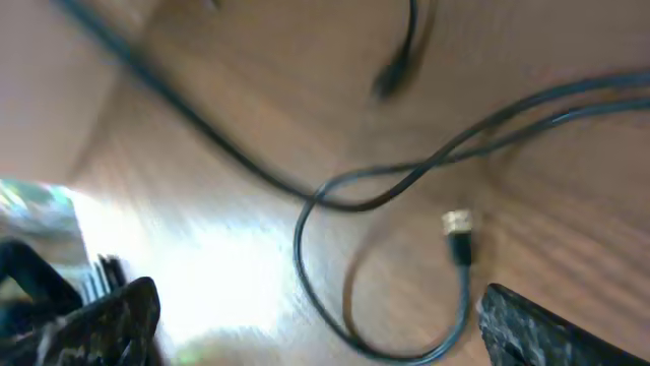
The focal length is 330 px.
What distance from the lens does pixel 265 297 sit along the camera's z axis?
296mm

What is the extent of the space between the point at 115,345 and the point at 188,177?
37.3 centimetres

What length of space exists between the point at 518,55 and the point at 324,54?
0.177m

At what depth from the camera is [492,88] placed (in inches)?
8.81

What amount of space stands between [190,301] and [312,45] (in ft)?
1.003

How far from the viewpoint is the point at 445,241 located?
0.216 m

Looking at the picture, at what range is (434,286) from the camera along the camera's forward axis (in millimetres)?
213

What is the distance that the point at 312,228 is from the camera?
0.285 metres

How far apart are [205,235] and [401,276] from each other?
0.237 metres

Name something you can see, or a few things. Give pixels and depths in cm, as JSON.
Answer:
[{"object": "gold-tipped plug", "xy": [458, 224], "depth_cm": 21.3}]

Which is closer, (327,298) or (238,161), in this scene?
(327,298)

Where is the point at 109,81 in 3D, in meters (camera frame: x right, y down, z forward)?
(-0.448, -0.209, 0.687)

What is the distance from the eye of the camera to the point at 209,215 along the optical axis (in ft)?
1.236

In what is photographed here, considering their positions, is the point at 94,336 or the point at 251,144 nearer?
the point at 94,336

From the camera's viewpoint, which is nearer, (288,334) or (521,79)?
(521,79)

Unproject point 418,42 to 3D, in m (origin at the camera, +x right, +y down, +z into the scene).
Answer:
(0.079, -0.114, 0.268)

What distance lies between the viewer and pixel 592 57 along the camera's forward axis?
193mm

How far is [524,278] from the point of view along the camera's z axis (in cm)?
18.5
